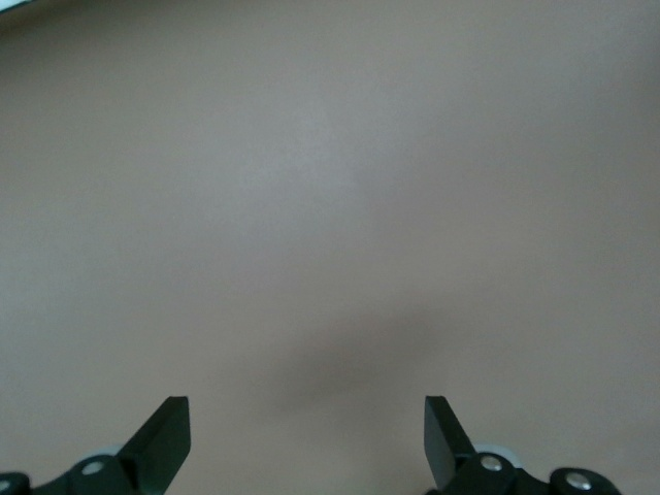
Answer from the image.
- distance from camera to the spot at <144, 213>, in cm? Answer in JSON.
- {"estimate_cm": 58.8}
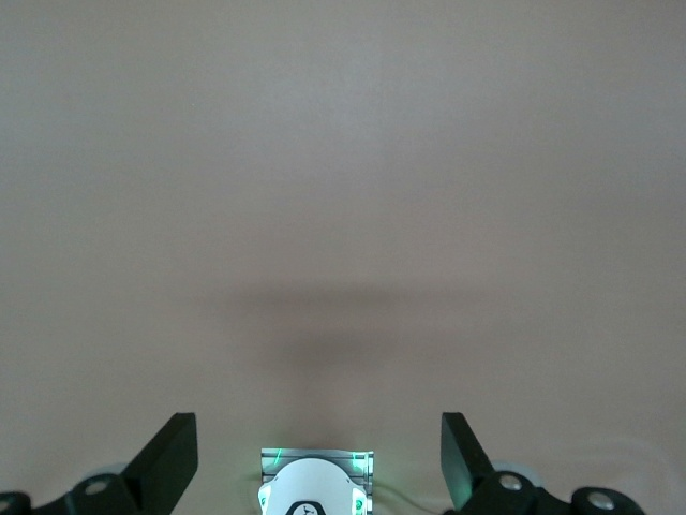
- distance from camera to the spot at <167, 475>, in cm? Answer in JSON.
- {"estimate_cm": 12.6}
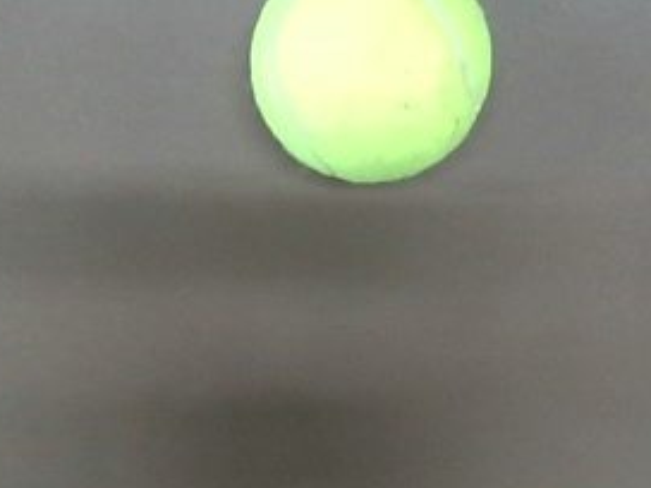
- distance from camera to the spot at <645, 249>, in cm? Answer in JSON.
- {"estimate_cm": 30.1}
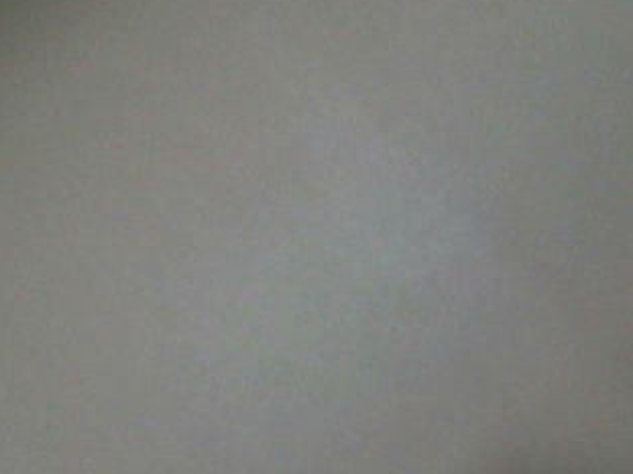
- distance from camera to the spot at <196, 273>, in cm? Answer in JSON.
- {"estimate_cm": 48.3}
